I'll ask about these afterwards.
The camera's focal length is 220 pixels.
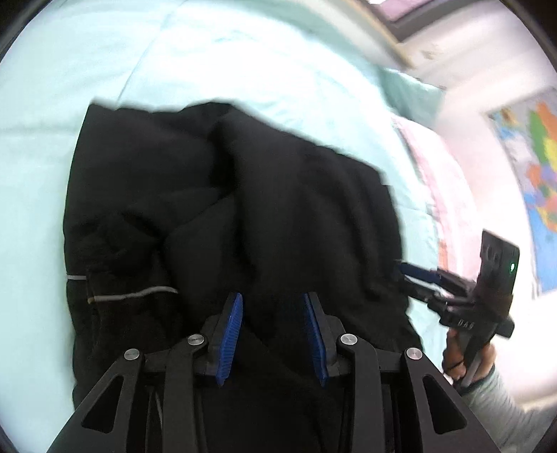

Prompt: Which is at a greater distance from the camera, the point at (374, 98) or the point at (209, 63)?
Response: point at (374, 98)

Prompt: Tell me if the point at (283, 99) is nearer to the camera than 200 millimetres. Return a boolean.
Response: False

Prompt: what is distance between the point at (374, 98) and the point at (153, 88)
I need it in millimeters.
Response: 717

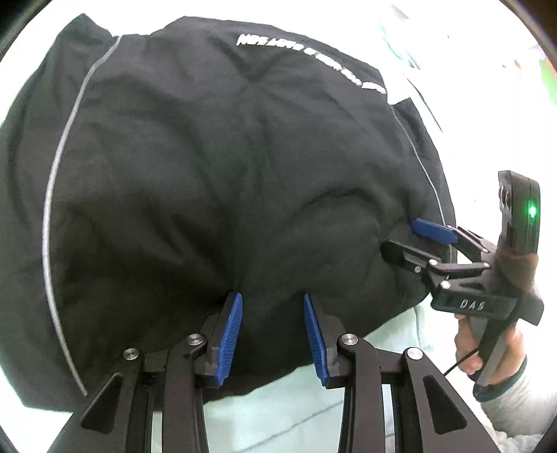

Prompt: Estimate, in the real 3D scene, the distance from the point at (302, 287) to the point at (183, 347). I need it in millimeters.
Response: 79

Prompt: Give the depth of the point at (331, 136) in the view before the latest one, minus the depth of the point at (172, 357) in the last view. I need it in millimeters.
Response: 326

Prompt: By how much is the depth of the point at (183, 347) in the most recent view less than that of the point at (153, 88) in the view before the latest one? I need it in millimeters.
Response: 128

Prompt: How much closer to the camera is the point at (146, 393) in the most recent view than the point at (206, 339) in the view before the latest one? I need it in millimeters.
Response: 24

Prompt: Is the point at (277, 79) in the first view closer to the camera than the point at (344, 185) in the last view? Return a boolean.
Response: False

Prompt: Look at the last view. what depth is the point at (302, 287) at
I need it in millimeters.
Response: 128

